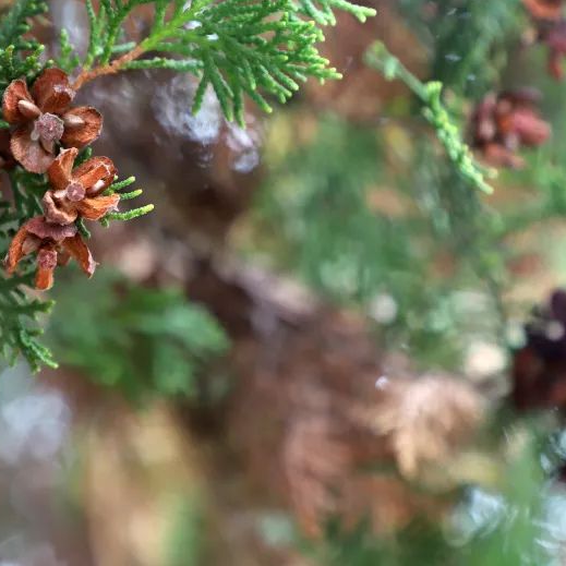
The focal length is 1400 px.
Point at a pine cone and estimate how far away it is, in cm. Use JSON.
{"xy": [47, 119], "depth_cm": 24.8}
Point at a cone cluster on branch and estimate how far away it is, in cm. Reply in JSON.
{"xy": [35, 153], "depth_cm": 25.3}
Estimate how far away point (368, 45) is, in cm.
39.4
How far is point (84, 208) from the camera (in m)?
0.244
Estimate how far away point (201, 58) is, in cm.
26.9
